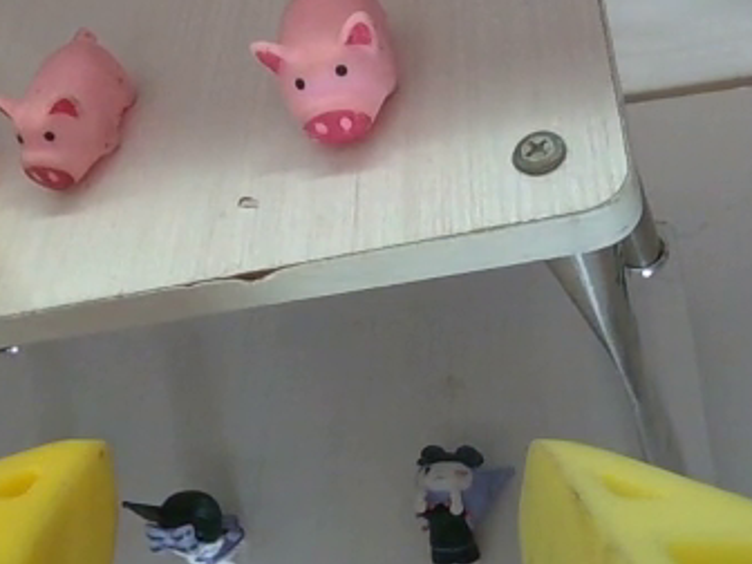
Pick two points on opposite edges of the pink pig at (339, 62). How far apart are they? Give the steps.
True size: about 3.6 cm
Edges: (282, 13), (384, 101)
Apparent size = sqrt((384 - 282)^2 + (101 - 13)^2) = 135 px
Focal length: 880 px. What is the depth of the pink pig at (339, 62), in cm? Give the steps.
Depth = focal length * true size / apparent size = 880 * 3.6 / 135 = 23.5 cm
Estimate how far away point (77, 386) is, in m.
0.611
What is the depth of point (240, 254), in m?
0.226
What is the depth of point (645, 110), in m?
0.624
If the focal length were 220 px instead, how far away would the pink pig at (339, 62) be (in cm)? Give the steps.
Depth = focal length * true size / apparent size = 220 * 3.6 / 135 = 5.9 cm
